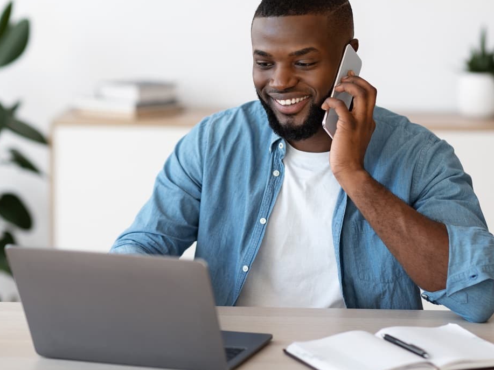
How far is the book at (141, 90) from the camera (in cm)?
319.9
